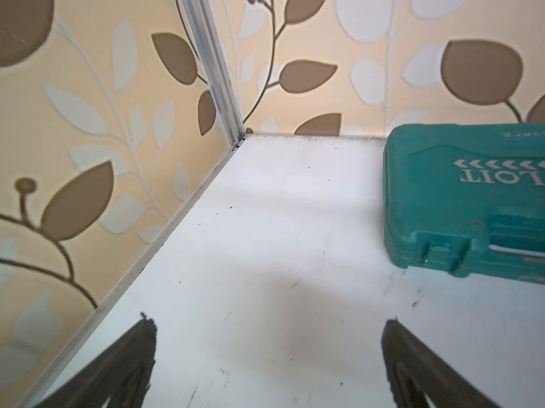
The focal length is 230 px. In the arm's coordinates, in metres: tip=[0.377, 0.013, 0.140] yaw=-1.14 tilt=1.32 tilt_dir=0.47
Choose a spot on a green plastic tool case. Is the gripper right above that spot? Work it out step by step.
Green plastic tool case: at (491, 198)
Spot straight below the gripper: (294, 401)
Gap right in the image ≈ 0.195 m
Gap up in the image ≈ 0.120 m
Image right, in the arm's axes = (cos(yaw), sin(yaw)) = (cos(-1.14), sin(-1.14)) = (0.418, -0.909)
Image up, in the arm's axes = (-sin(yaw), cos(yaw)) = (0.909, 0.418)
Move = gap right · image right + gap up · image up = 0.195 · (0.418, -0.909) + 0.120 · (0.909, 0.418) = (0.191, -0.127) m
New position = tip + move = (0.377, 0.013) + (0.191, -0.127) = (0.568, -0.114) m
Length of the move = √(0.191² + (-0.127)²) = 0.229 m
Lined up (within 0.02 m)? 0.229 ≥ 0.02, so no
